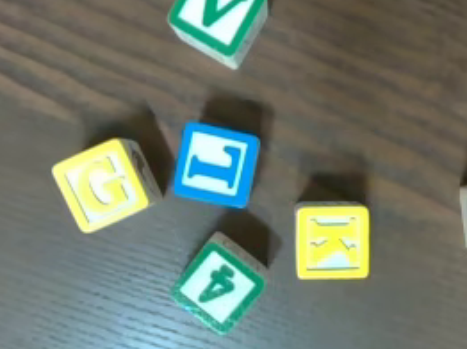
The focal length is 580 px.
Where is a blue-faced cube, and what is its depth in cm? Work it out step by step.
Location: (220, 150)
Endpoints: (178, 157), (253, 173)
Size in the image = √((253 - 178)² + (173 - 157)²) = 77 px
True size ≈ 3.1 cm
Depth = focal length · true size / size in the image = 580 · 3.1 / 77 = 23.4 cm
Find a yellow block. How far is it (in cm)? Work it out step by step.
Location: (330, 223)
Endpoints: (332, 203), (332, 278)
Size in the image = 278 - 203 = 75 px
True size ≈ 3.1 cm
Depth = focal length · true size / size in the image = 580 · 3.1 / 75 = 24.0 cm
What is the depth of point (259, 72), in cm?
26.2
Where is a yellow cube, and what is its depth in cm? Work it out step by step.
Location: (106, 180)
Endpoints: (90, 148), (122, 217)
Size in the image = √((122 - 90)² + (217 - 148)²) = 76 px
True size ≈ 3.0 cm
Depth = focal length · true size / size in the image = 580 · 3.0 / 76 = 22.9 cm
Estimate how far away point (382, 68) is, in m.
0.266
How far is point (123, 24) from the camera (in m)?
0.255
